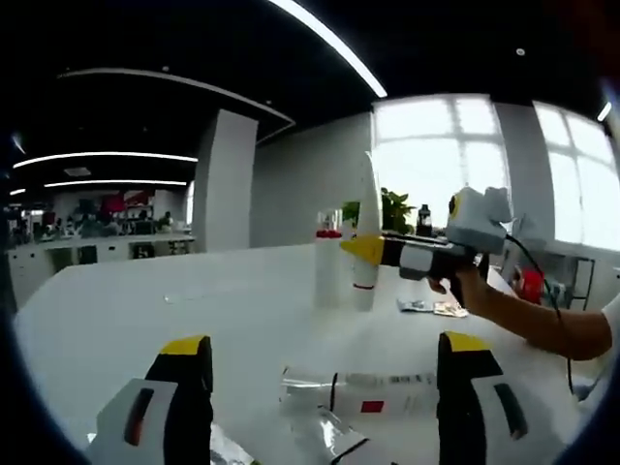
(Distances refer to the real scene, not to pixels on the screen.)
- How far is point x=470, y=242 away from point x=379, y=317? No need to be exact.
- about 0.19 meters
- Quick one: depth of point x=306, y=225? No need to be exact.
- about 3.01 meters
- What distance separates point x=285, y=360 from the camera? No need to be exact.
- about 0.19 meters
